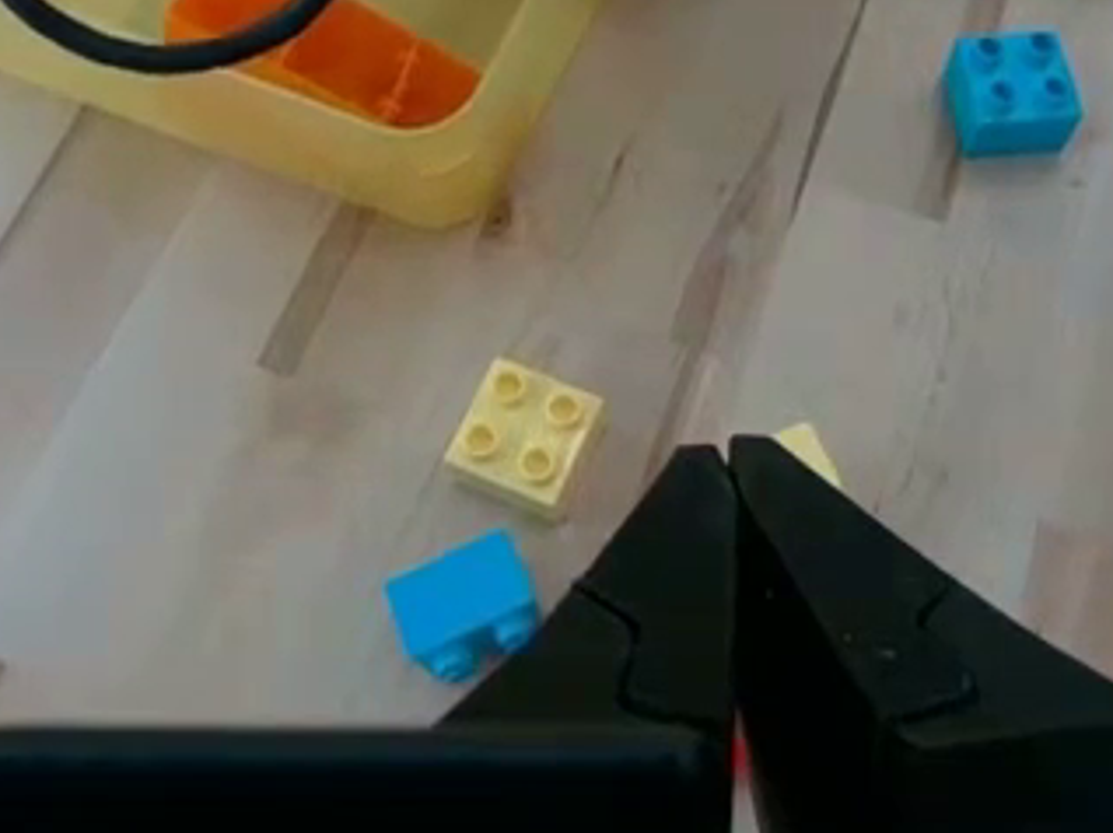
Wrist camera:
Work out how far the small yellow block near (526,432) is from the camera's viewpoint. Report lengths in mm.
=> 295 mm
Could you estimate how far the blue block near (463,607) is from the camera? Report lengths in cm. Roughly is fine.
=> 26 cm
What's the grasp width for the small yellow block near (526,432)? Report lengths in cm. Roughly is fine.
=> 3 cm
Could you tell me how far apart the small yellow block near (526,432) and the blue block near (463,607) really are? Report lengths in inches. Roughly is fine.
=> 2 in
